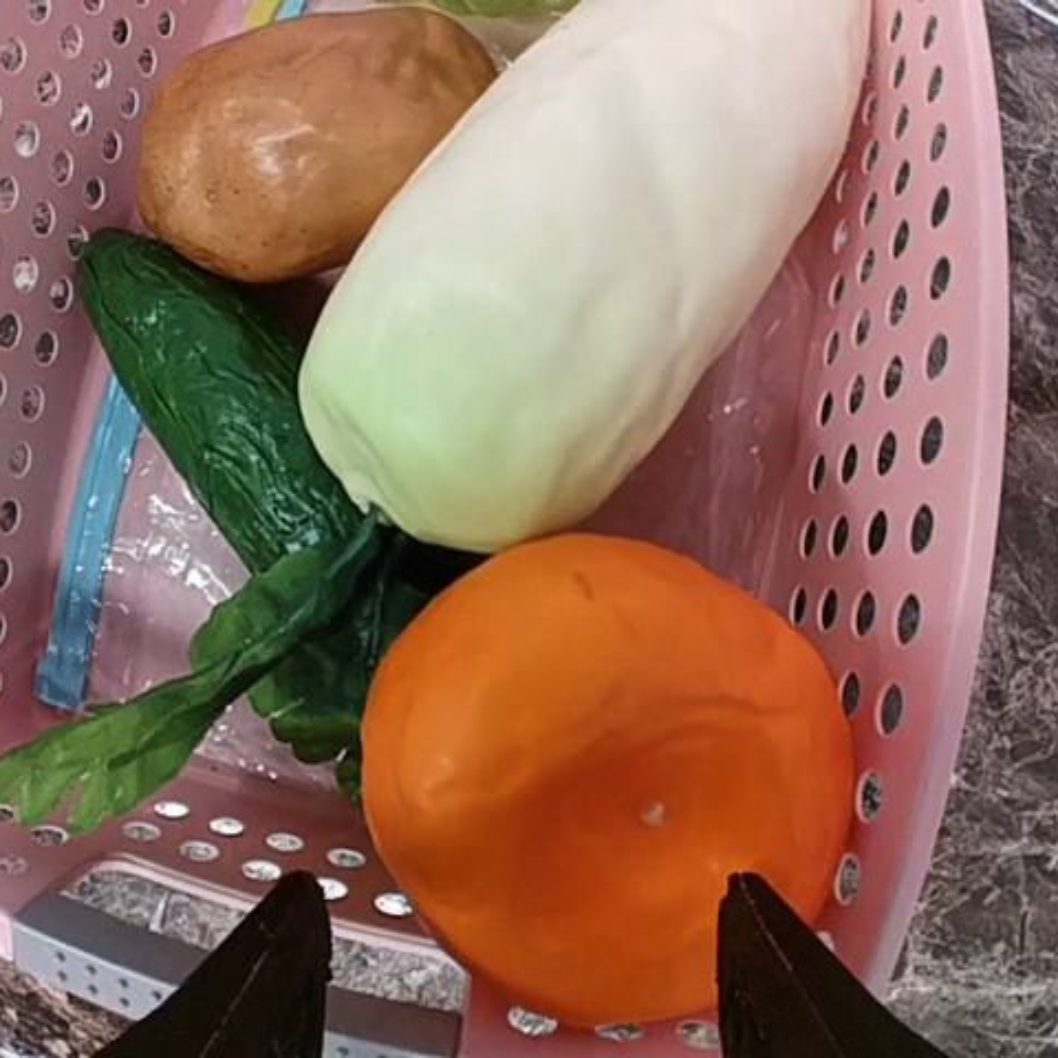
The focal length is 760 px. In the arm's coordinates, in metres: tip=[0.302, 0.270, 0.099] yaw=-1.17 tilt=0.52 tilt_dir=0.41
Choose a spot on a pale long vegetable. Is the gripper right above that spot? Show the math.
Pale long vegetable: pixel (521, 329)
Going straight down, the gripper lands at: (525, 902)
Offset right in the picture ≈ -0.001 m
Offset up in the picture ≈ 0.081 m
Picture right, in the arm's axes = (cos(yaw), sin(yaw)) = (cos(-1.17), sin(-1.17)) = (0.390, -0.921)
Picture up, in the arm's axes = (-sin(yaw), cos(yaw)) = (0.921, 0.390)
Move = offset right · picture right + offset up · picture up = -0.001 · (0.390, -0.921) + 0.081 · (0.921, 0.390) = (0.074, 0.033) m
Goal = tip + move = (0.302, 0.270) + (0.074, 0.033) = (0.376, 0.303) m
Length of the move = √(0.074² + 0.033²) = 0.081 m
Lined up (within 0.02 m)? 0.081 ≥ 0.02, so no
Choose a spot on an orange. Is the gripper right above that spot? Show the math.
Orange: pixel (598, 737)
Going straight down, the gripper lands at: (525, 902)
Offset right in the picture ≈ 0.010 m
Offset up in the picture ≈ 0.025 m
Picture right, in the arm's axes = (cos(yaw), sin(yaw)) = (cos(-1.17), sin(-1.17)) = (0.390, -0.921)
Picture up, in the arm's axes = (-sin(yaw), cos(yaw)) = (0.921, 0.390)
Move = offset right · picture right + offset up · picture up = 0.010 · (0.390, -0.921) + 0.025 · (0.921, 0.390) = (0.027, 0.001) m
Goal = tip + move = (0.302, 0.270) + (0.027, 0.001) = (0.329, 0.271) m
Length of the move = √(0.027² + 0.001²) = 0.027 m
Lined up (within 0.02 m)? 0.027 ≥ 0.02, so no
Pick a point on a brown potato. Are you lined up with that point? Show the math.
Brown potato: pixel (285, 133)
Going straight down, the gripper lands at: (525, 902)
Offset right in the picture ≈ -0.049 m
Offset up in the picture ≈ 0.136 m
Picture right, in the arm's axes = (cos(yaw), sin(yaw)) = (cos(-1.17), sin(-1.17)) = (0.390, -0.921)
Picture up, in the arm's axes = (-sin(yaw), cos(yaw)) = (0.921, 0.390)
Move = offset right · picture right + offset up · picture up = -0.049 · (0.390, -0.921) + 0.136 · (0.921, 0.390) = (0.106, 0.098) m
Goal = tip + move = (0.302, 0.270) + (0.106, 0.098) = (0.408, 0.368) m
Length of the move = √(0.106² + 0.098²) = 0.144 m
Lined up (within 0.02 m)? 0.144 ≥ 0.02, so no
